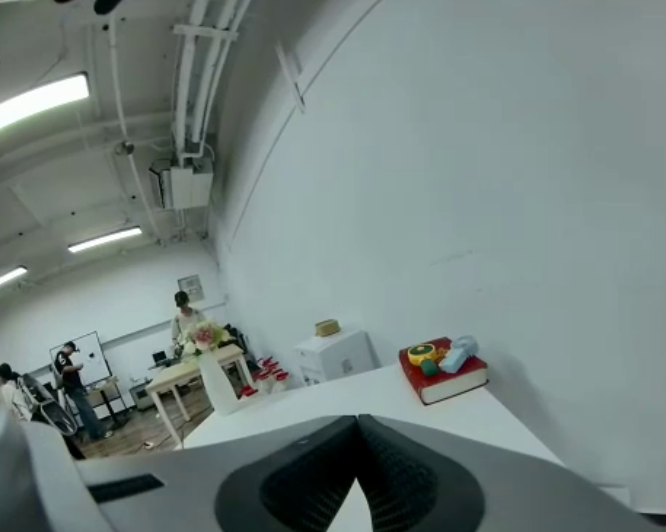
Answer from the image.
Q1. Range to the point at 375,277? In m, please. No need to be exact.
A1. About 0.96 m.

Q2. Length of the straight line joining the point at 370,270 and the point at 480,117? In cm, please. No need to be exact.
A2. It's about 69 cm.

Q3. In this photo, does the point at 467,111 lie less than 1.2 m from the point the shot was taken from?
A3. yes

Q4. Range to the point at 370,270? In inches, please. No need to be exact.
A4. Roughly 38 in from the viewpoint.

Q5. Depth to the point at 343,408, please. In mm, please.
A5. Approximately 507 mm.

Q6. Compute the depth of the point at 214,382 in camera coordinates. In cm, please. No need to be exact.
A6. Maybe 68 cm.

